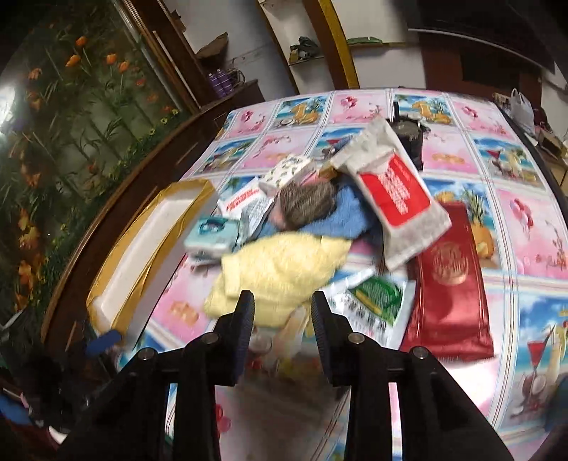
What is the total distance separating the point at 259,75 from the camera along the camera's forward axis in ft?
4.475

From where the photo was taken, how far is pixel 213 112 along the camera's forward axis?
124.4 centimetres

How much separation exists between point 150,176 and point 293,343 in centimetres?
118.6

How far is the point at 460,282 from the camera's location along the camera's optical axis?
125mm

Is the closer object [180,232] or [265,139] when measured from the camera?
[180,232]

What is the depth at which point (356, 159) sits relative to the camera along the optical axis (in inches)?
7.02

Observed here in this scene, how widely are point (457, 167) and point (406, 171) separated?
16.9cm

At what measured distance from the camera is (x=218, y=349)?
0.244 ft

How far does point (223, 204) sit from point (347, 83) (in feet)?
4.530

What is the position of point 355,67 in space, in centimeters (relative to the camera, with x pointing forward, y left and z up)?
(105.5, -49.3, 115.3)

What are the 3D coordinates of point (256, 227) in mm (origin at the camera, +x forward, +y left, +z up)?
(220, 25, 13)

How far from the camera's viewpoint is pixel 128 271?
0.340 metres

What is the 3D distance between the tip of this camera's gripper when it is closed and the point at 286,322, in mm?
71

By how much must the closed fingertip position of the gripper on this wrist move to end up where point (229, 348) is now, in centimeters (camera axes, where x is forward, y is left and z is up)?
(-5.4, 2.1, -0.5)

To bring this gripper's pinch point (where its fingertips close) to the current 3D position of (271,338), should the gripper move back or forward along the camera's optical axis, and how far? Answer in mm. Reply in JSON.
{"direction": "forward", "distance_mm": 55}

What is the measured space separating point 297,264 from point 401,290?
8.8 centimetres

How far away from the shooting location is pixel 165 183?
3.606 ft

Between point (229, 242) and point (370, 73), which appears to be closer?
point (229, 242)

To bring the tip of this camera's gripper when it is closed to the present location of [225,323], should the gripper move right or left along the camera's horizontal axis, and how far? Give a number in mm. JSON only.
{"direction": "left", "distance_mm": 26}

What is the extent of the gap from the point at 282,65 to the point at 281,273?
5.605 feet

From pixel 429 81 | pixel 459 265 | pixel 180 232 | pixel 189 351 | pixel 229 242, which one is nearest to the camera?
pixel 189 351

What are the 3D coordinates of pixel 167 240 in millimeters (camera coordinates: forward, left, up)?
(270, 155, -1)

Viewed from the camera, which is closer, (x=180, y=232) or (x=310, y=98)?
(x=180, y=232)

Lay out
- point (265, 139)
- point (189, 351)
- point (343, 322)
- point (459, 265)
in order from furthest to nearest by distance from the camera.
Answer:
1. point (265, 139)
2. point (459, 265)
3. point (343, 322)
4. point (189, 351)

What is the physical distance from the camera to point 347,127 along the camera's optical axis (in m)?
0.364

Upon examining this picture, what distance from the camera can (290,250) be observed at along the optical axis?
6.79 inches

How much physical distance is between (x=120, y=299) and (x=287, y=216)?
32.8 centimetres
